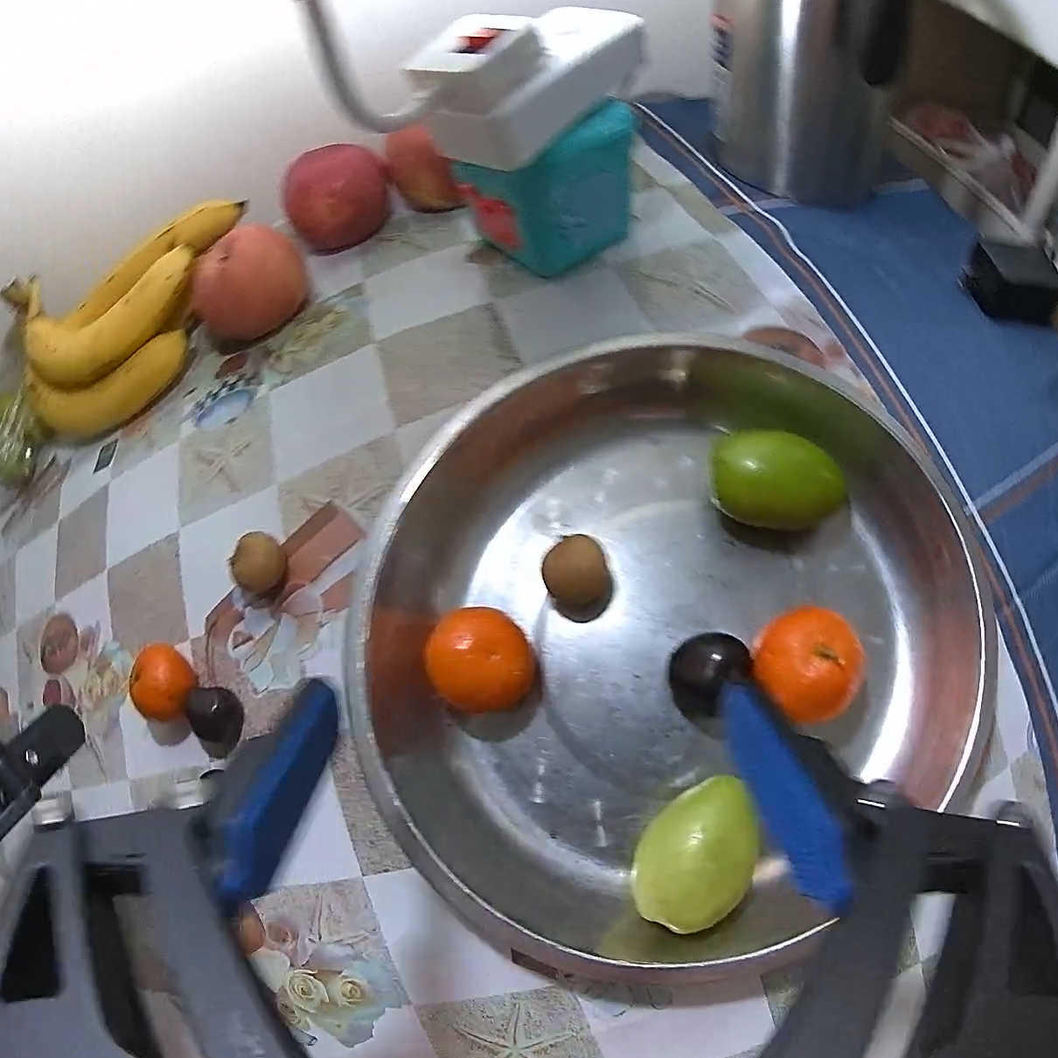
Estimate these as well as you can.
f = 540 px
(1) If someone who confuses left with right were asked to point at the object on the left here, which would they point at, the brown fruit near x=257, y=563 or the orange near x=480, y=662?
Solution: the orange
(2) If a flashlight at the orange near x=480, y=662 were aimed straight at the dark cherry near x=704, y=662, which way across the photo would its beam point, left or right?
Solution: right
(3) If the brown fruit near x=257, y=563 stays put and the dark cherry near x=704, y=662 is nudged sideways toward it, is the dark cherry near x=704, y=662 nudged right or left?
Solution: left
